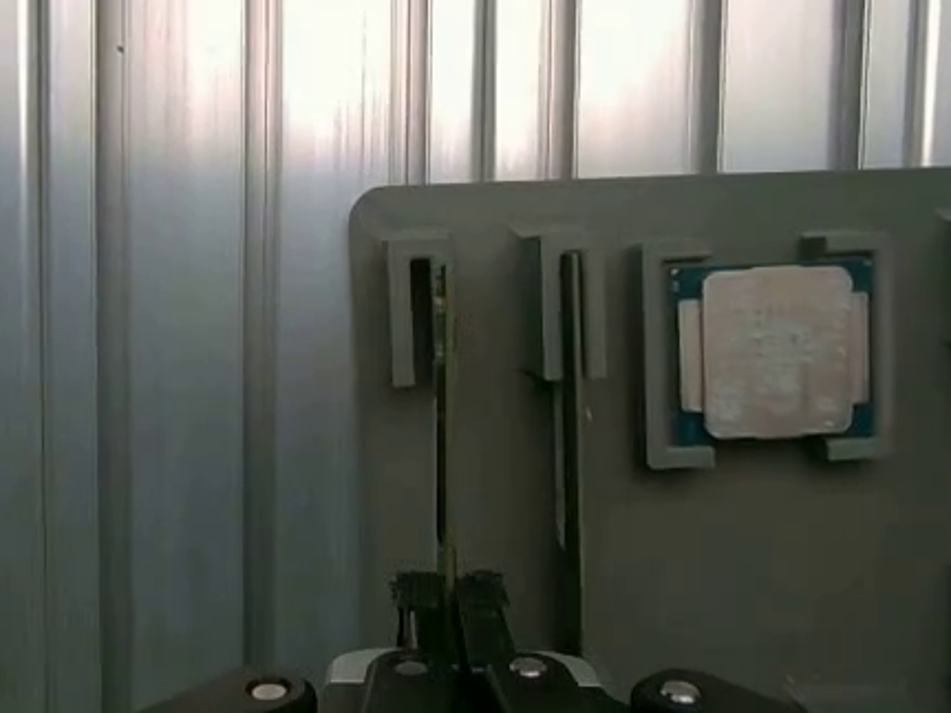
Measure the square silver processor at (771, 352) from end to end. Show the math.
True size ≈ 4.9 cm
Edges: (680, 352), (868, 352)
Apparent size = 868 - 680 = 188 px
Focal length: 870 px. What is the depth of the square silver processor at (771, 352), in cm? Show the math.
Depth = focal length × true size / apparent size = 870 × 4.9 / 188 = 22.7 cm
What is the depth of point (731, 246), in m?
0.229
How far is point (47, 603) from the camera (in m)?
0.237
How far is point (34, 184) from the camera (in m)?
0.233
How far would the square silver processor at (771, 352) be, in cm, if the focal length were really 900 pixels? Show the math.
Depth = focal length × true size / apparent size = 900 × 4.9 / 188 = 23.5 cm
